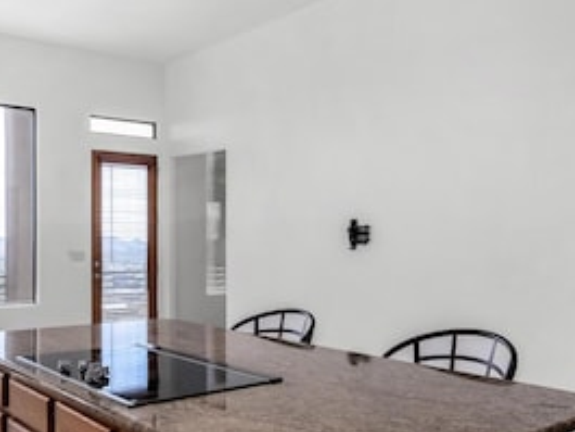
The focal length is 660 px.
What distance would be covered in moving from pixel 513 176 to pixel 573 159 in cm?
41

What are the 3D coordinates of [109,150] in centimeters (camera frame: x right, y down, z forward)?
(-208, -75, 757)

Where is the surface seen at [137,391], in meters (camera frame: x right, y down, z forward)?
(-0.43, 0.50, 1.85)

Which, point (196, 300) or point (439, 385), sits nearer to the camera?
point (439, 385)

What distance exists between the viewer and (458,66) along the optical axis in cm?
486

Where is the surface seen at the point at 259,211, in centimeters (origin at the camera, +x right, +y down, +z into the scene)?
(-30, -4, 665)

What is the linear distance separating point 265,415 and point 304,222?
449 cm

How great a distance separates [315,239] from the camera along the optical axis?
6.00 meters

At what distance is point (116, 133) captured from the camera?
7657 mm

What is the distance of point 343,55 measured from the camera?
5.76 m

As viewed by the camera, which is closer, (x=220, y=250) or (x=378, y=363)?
(x=378, y=363)

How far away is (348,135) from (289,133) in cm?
79

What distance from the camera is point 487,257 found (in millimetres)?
4661

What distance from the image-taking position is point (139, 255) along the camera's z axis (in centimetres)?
782

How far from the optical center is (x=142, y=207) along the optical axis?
25.9 ft

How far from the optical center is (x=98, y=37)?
273 inches

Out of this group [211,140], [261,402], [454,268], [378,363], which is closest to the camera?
[261,402]

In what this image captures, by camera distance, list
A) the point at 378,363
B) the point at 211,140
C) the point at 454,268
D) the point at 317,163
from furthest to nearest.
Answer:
the point at 211,140, the point at 317,163, the point at 454,268, the point at 378,363

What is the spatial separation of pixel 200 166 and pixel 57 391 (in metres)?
5.80

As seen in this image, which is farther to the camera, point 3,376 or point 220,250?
point 220,250

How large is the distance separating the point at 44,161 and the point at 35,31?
4.40ft

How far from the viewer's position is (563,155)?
14.0 ft

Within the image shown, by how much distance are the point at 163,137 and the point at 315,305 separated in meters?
3.23
